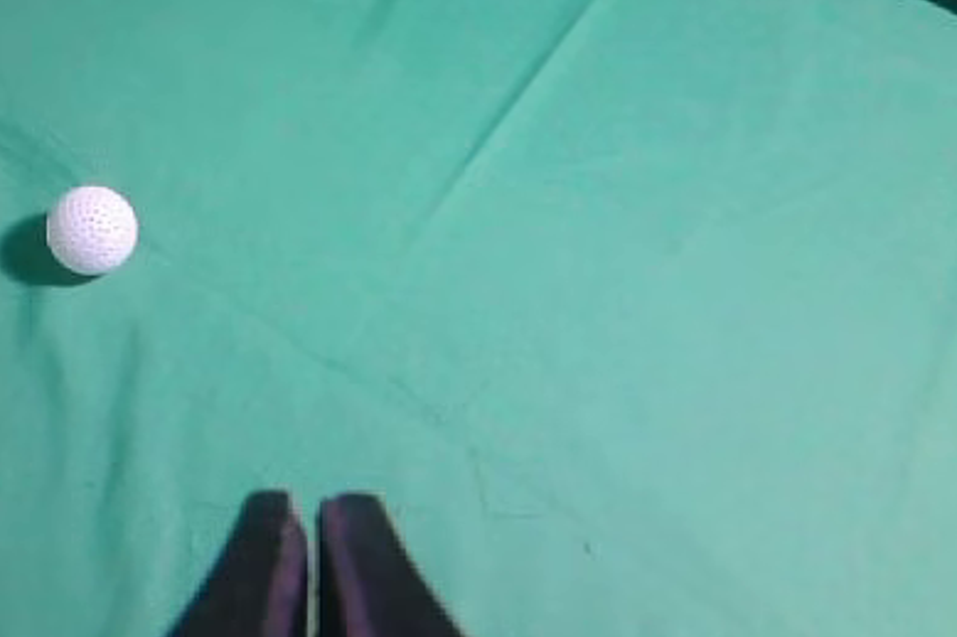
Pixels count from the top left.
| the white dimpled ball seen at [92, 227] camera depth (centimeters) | 53.6 |
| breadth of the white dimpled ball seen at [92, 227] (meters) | 0.041 |
